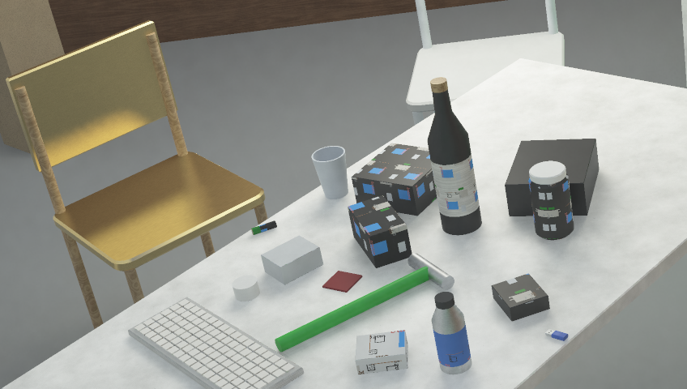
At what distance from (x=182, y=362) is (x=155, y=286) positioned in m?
1.703

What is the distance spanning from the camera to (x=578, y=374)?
3.091 metres

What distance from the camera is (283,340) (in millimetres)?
2143

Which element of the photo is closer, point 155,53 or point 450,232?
point 450,232

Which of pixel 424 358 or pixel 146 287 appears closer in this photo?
pixel 424 358

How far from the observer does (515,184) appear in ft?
7.777

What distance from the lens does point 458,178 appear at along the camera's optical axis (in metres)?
2.326

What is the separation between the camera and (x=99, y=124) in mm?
3343

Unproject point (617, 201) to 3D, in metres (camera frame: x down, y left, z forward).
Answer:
(0.013, -0.514, 2.384)

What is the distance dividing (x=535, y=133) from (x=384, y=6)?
2.878m

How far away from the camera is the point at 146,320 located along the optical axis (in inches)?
90.48

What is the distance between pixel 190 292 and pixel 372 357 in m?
0.481

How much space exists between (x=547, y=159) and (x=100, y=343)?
35.52 inches

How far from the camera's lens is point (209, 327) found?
223.5 centimetres

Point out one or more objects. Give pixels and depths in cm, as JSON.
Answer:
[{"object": "keyboard", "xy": [213, 349], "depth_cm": 217.0}, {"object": "jar", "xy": [551, 200], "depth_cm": 226.0}]

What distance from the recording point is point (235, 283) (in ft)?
7.641

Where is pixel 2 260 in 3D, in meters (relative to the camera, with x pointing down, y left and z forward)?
(0.216, 1.118, 4.167)

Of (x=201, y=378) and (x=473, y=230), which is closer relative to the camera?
(x=201, y=378)
